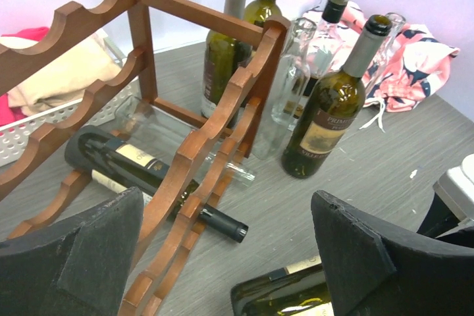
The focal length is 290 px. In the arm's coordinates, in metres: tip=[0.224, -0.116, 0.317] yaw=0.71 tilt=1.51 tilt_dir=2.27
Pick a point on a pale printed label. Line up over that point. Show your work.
Pale printed label: at (293, 268)
Where the gripper would land: (203, 304)
Error right in the picture ≈ 0.096 m
Error up in the picture ≈ 0.018 m
Picture right, in the arm's axes = (cos(yaw), sin(yaw)) = (cos(0.71), sin(0.71)) = (0.758, 0.652)
Picture up, in the arm's axes = (-sin(yaw), cos(yaw)) = (-0.652, 0.758)
Move = error right · picture right + error up · picture up = 0.096 · (0.758, 0.652) + 0.018 · (-0.652, 0.758) = (0.061, 0.076) m
New position = tip + move = (0.224, -0.116) + (0.061, 0.076) = (0.285, -0.040) m
Distance to move = √(0.061² + 0.076²) = 0.097 m
Lined up to begin with (within 0.02 m)? 0.097 ≥ 0.02, so no
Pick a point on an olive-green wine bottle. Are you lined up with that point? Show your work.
Olive-green wine bottle: at (336, 99)
Where the gripper would land: (203, 304)
Error right in the picture ≈ 0.159 m
Error up in the picture ≈ 0.217 m
Picture right, in the arm's axes = (cos(yaw), sin(yaw)) = (cos(0.71), sin(0.71)) = (0.758, 0.652)
Picture up, in the arm's axes = (-sin(yaw), cos(yaw)) = (-0.652, 0.758)
Move = error right · picture right + error up · picture up = 0.159 · (0.758, 0.652) + 0.217 · (-0.652, 0.758) = (-0.021, 0.268) m
New position = tip + move = (0.224, -0.116) + (-0.021, 0.268) = (0.203, 0.152) m
Distance to move = √((-0.021)² + 0.268²) = 0.269 m
Lined up (within 0.02 m)? 0.269 ≥ 0.02, so no
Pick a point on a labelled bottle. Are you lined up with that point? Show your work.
Labelled bottle: at (123, 167)
Where the gripper would land: (203, 304)
Error right in the picture ≈ -0.126 m
Error up in the picture ≈ 0.161 m
Picture right, in the arm's axes = (cos(yaw), sin(yaw)) = (cos(0.71), sin(0.71)) = (0.758, 0.652)
Picture up, in the arm's axes = (-sin(yaw), cos(yaw)) = (-0.652, 0.758)
Move = error right · picture right + error up · picture up = -0.126 · (0.758, 0.652) + 0.161 · (-0.652, 0.758) = (-0.200, 0.040) m
New position = tip + move = (0.224, -0.116) + (-0.200, 0.040) = (0.024, -0.076) m
Distance to move = √((-0.200)² + 0.040²) = 0.204 m
Lined up (within 0.02 m)? 0.204 ≥ 0.02, so no
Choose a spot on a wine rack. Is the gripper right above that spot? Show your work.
Wine rack: at (76, 21)
Where the gripper would land: (203, 304)
Error right in the picture ≈ -0.164 m
Error up in the picture ≈ 0.237 m
Picture right, in the arm's axes = (cos(yaw), sin(yaw)) = (cos(0.71), sin(0.71)) = (0.758, 0.652)
Picture up, in the arm's axes = (-sin(yaw), cos(yaw)) = (-0.652, 0.758)
Move = error right · picture right + error up · picture up = -0.164 · (0.758, 0.652) + 0.237 · (-0.652, 0.758) = (-0.279, 0.073) m
New position = tip + move = (0.224, -0.116) + (-0.279, 0.073) = (-0.055, -0.043) m
Distance to move = √((-0.279)² + 0.073²) = 0.288 m
Lined up (within 0.02 m)? 0.288 ≥ 0.02, so no
